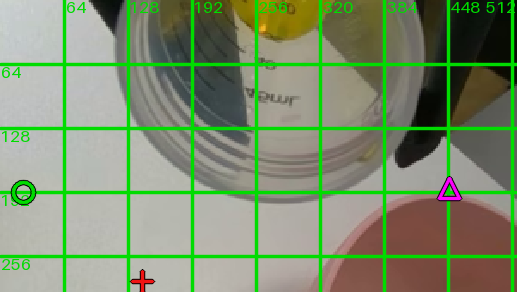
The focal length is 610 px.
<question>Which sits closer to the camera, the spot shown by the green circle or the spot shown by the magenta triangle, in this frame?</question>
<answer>The spot shown by the green circle</answer>
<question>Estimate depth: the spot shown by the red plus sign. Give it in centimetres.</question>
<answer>26.5 centimetres</answer>
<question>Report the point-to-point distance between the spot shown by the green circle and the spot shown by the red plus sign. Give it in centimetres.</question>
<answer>5.9 centimetres</answer>
